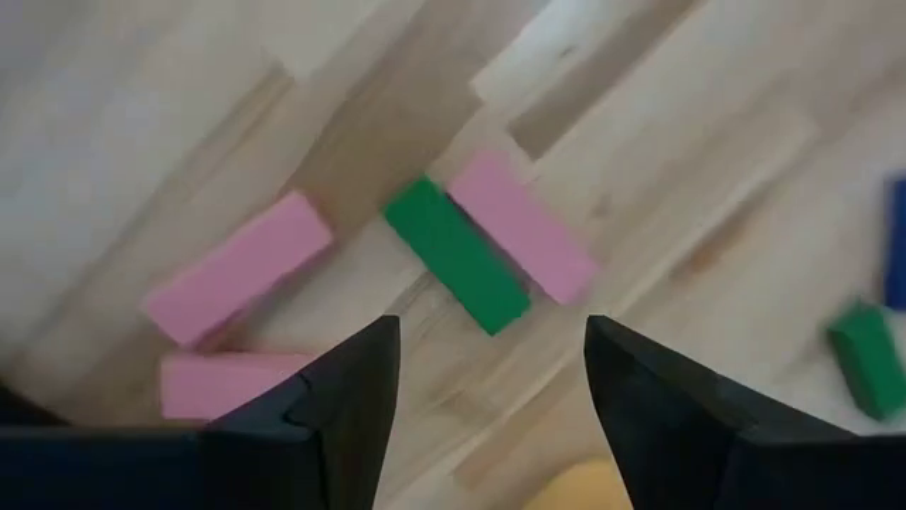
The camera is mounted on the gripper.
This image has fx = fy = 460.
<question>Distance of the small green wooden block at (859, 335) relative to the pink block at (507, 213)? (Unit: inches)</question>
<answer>8.6</answer>
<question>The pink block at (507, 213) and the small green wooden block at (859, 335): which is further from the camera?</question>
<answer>small green wooden block</answer>
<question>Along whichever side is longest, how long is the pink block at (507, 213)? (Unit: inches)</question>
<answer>3.1</answer>
